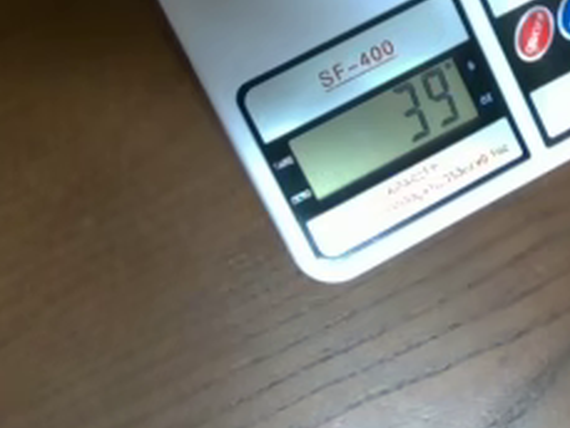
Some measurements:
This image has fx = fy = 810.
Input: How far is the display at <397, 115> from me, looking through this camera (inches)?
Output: 8.7
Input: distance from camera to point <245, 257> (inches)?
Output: 9.5
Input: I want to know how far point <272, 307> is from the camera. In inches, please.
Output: 9.6
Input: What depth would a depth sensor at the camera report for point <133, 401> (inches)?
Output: 9.5
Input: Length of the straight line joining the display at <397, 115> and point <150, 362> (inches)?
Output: 3.9
